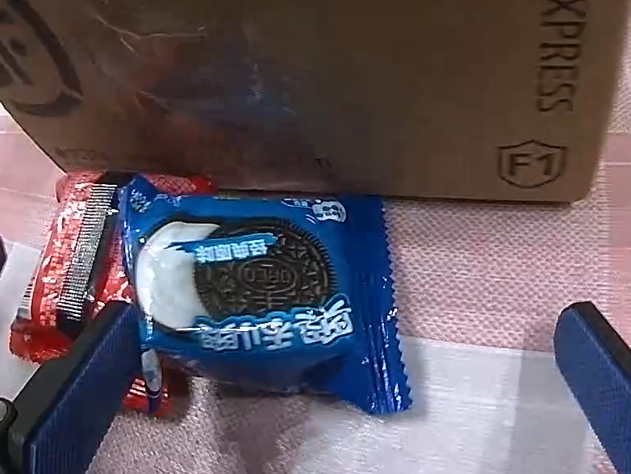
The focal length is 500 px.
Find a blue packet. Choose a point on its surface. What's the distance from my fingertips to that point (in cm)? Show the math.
Where the fingertips would meet: at (354, 306), depth ≈ 12.9 cm
Blue packet: at (253, 291), depth ≈ 11.2 cm
Ahead = object depth − fingertip depth = 11.2 − 12.9 = -1.7 cm
Right of the fingertips ≈ -2.4 cm
Down from the fingertips ≈ -0.8 cm
Total distance = √(ahead² + right² + down²) = √((-1.7)² + (-2.4)² + (-0.8)²) = 3.0 cm
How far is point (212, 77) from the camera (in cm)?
11.7
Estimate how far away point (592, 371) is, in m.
0.089
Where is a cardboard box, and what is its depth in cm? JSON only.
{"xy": [397, 14], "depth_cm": 9.2}
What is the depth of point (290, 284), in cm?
11.4
